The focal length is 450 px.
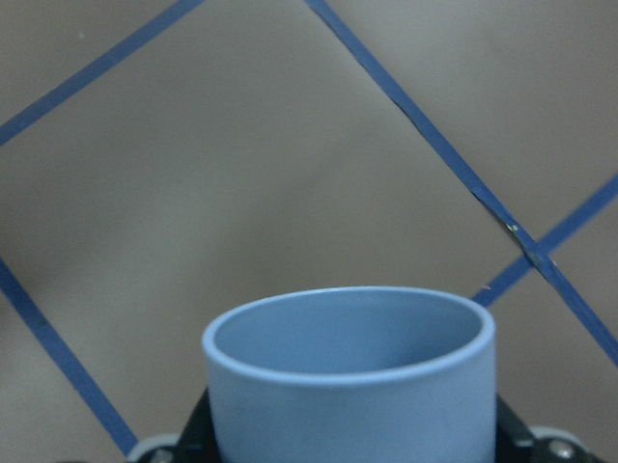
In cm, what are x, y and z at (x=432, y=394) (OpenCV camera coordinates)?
(2.7, 3.6, 10.0)

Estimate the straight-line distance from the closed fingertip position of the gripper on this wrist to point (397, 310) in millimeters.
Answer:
35

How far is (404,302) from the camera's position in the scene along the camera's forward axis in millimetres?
167

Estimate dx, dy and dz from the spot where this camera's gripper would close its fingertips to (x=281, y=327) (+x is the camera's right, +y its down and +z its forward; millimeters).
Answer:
(-22, -23, 2)

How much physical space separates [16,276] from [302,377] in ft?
0.693

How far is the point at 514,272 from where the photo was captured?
258 mm

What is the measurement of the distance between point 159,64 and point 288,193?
0.105 metres

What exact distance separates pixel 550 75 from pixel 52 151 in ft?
0.969

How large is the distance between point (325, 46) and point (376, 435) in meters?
0.226

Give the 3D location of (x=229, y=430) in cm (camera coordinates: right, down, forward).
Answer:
(-2.0, 4.9, 11.1)

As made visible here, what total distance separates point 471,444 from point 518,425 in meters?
0.018

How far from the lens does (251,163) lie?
0.833 feet

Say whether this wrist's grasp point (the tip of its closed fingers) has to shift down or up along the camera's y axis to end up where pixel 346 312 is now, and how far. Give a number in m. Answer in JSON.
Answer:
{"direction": "up", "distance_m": 0.028}

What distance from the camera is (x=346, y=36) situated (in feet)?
0.867

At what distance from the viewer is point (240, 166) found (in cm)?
25.3

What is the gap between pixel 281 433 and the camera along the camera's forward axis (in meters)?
0.098

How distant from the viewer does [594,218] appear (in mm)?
265

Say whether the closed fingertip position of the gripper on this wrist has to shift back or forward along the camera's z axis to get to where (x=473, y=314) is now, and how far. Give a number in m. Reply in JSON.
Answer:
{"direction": "forward", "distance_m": 0.027}

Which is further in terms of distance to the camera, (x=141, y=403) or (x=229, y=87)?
(x=229, y=87)

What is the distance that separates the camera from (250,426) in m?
0.104

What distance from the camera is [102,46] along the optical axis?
257 millimetres

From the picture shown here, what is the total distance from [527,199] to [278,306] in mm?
177

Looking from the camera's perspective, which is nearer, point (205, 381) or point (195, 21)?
point (205, 381)

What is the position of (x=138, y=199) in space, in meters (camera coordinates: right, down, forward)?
(-0.095, -0.018, 0.248)
